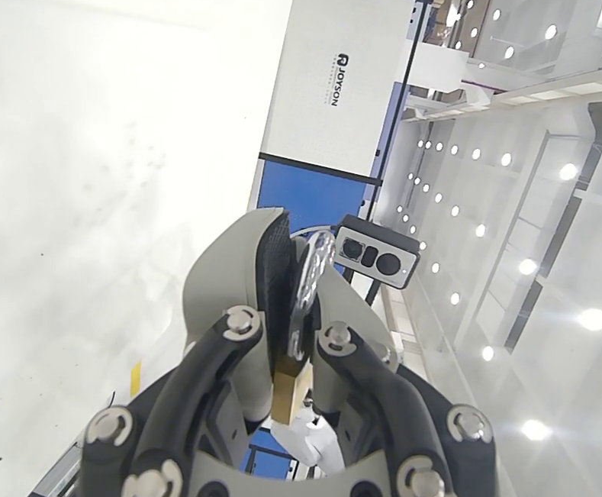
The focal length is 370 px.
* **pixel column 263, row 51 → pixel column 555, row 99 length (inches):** 438
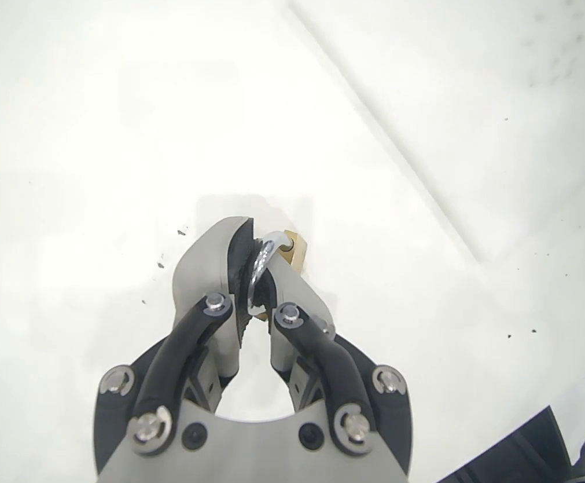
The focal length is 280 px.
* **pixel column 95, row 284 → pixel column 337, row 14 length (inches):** 8
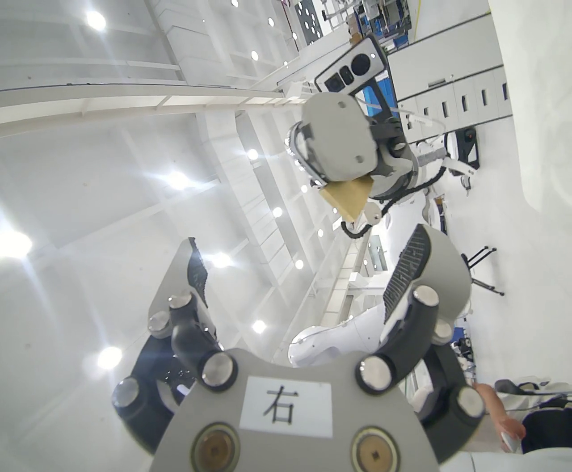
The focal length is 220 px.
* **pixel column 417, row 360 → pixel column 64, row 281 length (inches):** 127
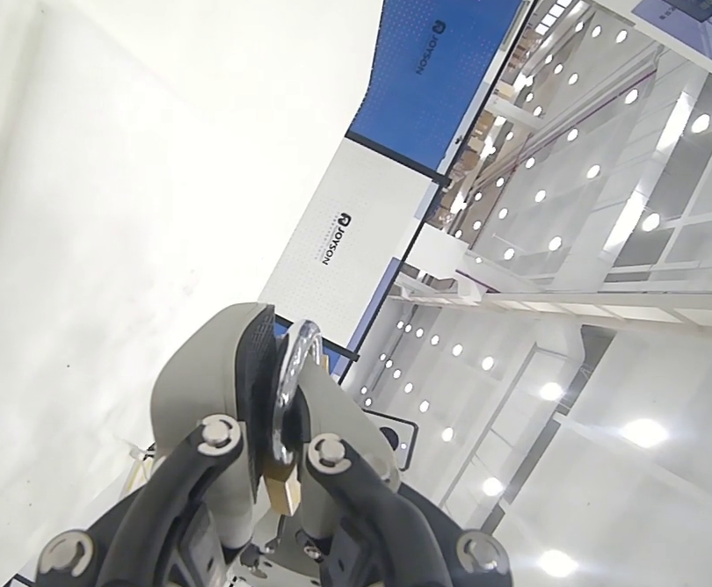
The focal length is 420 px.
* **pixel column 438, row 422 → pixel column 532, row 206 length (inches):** 254
